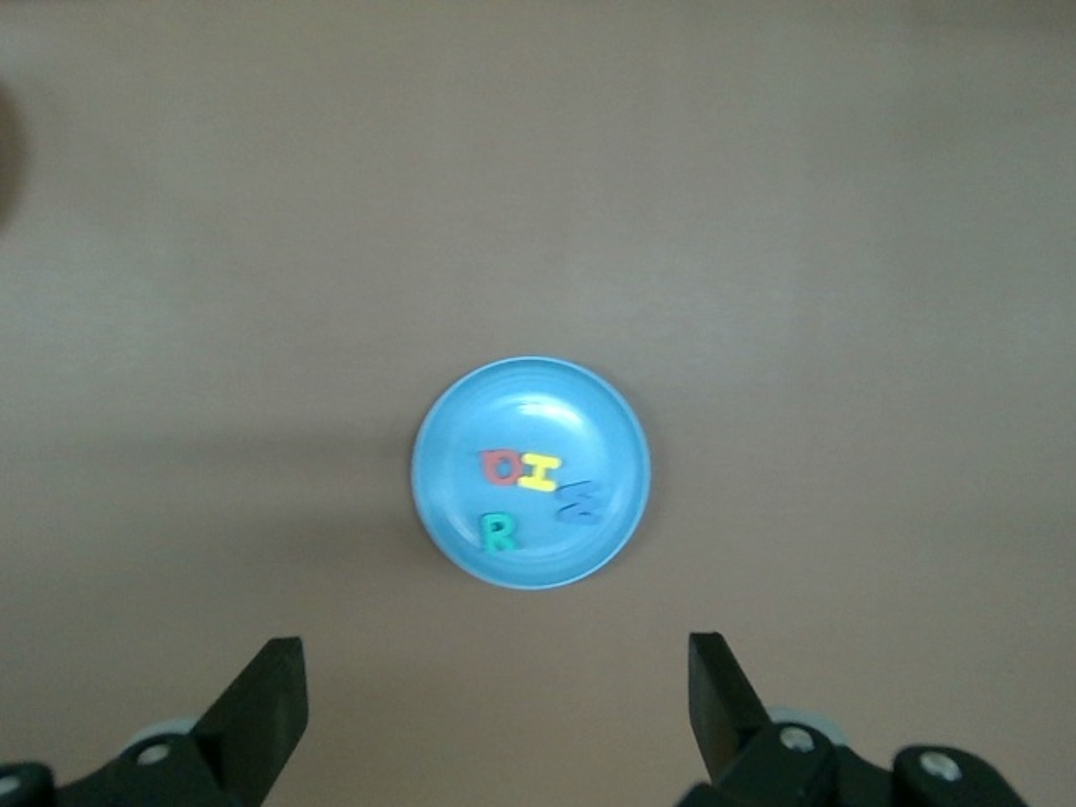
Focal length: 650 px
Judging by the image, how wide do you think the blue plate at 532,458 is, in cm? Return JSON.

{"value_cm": 20.0}

